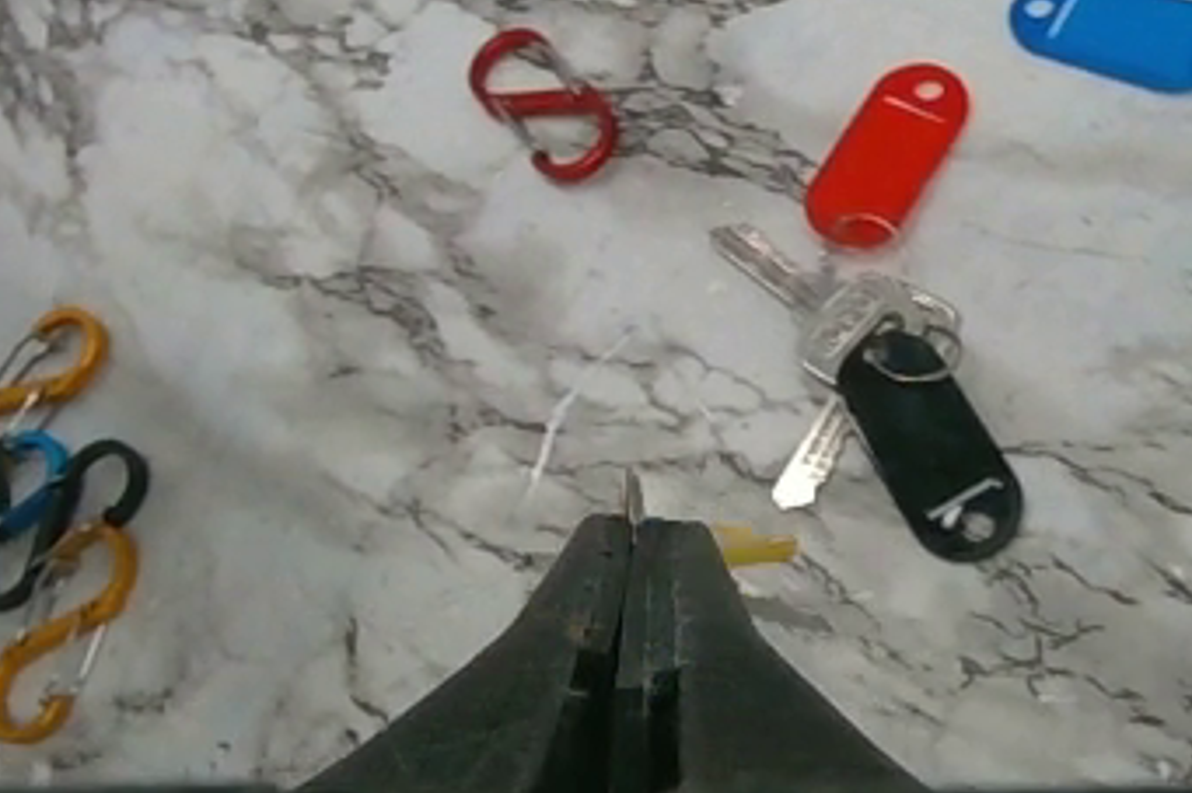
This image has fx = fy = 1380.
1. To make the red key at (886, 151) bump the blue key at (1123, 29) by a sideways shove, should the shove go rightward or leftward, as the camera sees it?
rightward
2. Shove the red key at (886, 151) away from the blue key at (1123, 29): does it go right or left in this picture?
left
